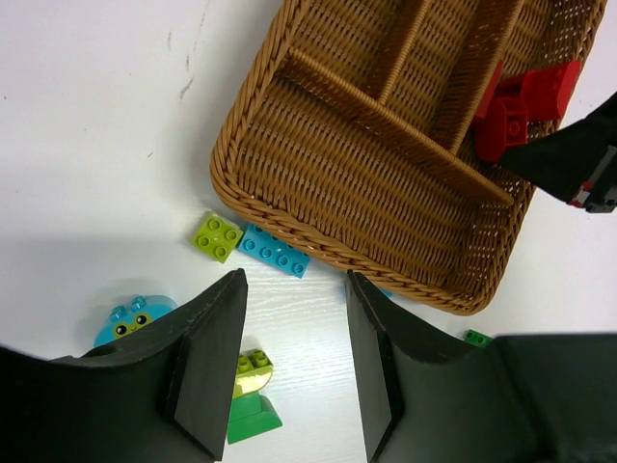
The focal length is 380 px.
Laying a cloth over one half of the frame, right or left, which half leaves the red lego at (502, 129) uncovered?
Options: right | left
left
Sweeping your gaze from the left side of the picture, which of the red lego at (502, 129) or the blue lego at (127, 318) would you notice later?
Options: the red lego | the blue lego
the red lego
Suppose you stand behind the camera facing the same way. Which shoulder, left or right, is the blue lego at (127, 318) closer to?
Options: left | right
left
